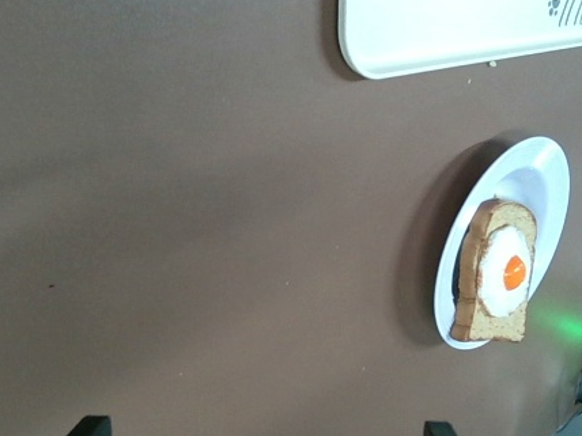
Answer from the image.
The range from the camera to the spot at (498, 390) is 705 mm.
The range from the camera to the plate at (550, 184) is 526 mm.
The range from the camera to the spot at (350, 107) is 366 mm.
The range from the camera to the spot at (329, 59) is 342 mm.
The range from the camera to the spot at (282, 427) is 433 mm.
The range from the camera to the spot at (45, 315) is 277 mm.
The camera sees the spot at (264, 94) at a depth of 320 mm.
